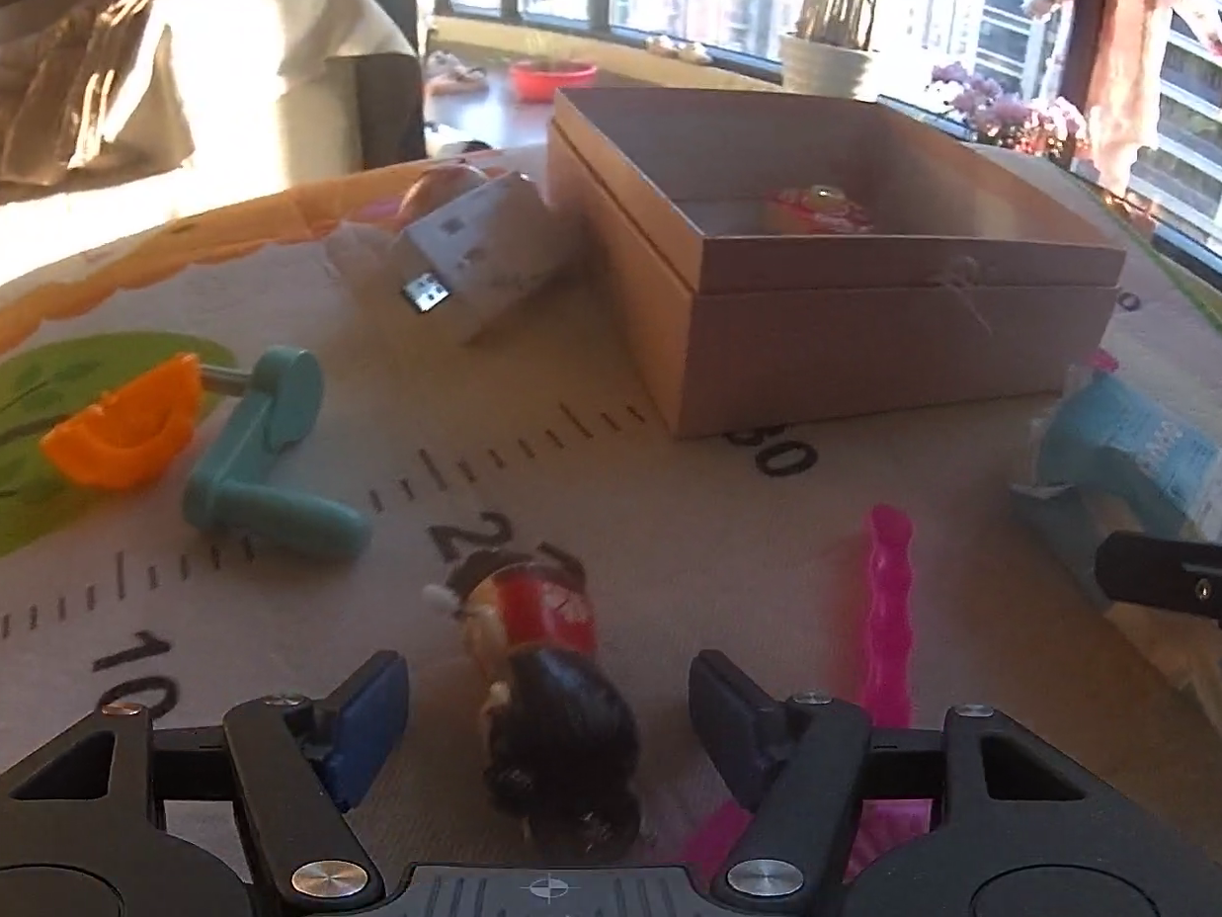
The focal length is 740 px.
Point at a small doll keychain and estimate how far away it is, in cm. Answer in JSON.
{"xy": [557, 727], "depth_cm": 13.0}
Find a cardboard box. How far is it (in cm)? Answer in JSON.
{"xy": [980, 286], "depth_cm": 21.3}
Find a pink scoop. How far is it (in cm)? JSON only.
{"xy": [892, 700], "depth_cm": 15.7}
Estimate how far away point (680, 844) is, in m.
0.14
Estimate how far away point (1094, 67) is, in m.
1.33
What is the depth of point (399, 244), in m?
0.26
